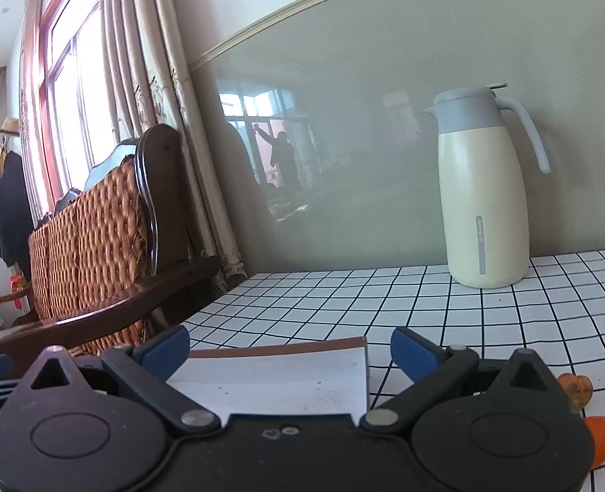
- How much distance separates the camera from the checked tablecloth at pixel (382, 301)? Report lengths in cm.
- About 44.1 centimeters.
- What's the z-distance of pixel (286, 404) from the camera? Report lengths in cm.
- About 26.8 centimeters.
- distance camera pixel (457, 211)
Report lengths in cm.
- About 38.6 centimeters.
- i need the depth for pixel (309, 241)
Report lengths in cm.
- About 66.8 centimeters.
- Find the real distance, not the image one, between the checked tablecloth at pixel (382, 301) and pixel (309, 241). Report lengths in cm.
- About 26.5 centimeters.
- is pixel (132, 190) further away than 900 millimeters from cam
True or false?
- False.
